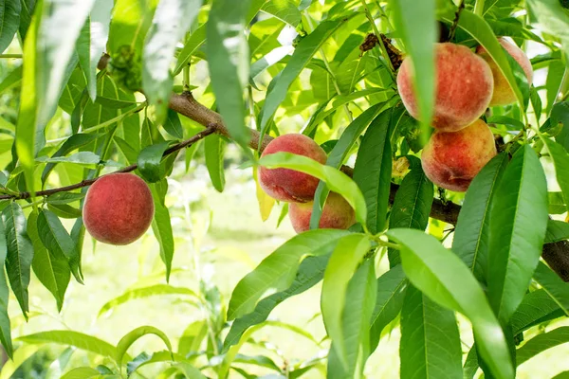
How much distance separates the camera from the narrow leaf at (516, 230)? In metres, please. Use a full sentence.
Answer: The narrow leaf at (516, 230) appears at a camera distance of 0.683 metres.
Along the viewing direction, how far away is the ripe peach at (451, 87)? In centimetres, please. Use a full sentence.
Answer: Seen from the camera, the ripe peach at (451, 87) lies at a depth of 75.5 centimetres.
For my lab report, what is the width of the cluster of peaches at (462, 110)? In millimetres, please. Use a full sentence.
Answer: The breadth of the cluster of peaches at (462, 110) is about 112 millimetres.
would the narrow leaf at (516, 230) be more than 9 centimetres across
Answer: no
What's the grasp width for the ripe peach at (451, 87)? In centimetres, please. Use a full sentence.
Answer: The estimated width of the ripe peach at (451, 87) is 7.1 centimetres.
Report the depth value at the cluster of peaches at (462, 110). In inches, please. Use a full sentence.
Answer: The cluster of peaches at (462, 110) sits 29.9 inches from the camera.
